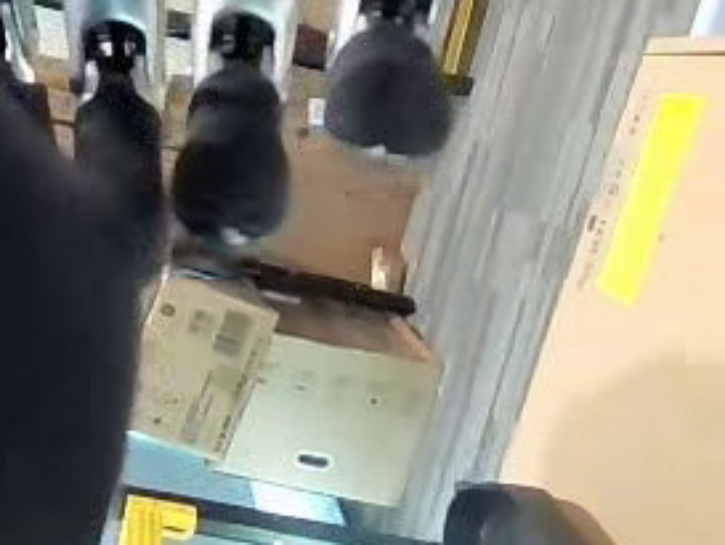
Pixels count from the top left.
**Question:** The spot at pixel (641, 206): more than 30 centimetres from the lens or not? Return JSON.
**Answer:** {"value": true}

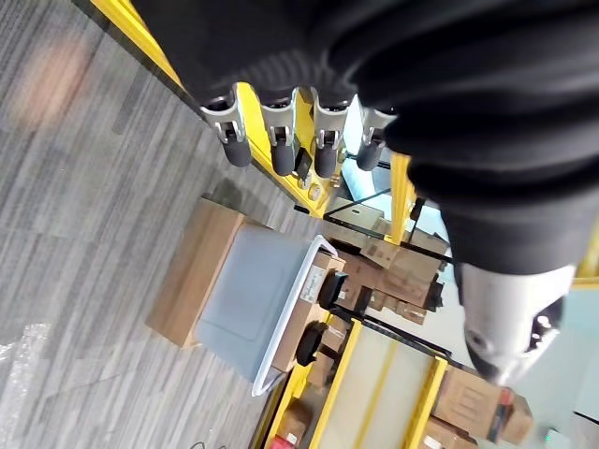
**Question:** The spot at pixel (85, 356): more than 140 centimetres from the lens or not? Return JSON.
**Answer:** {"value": false}

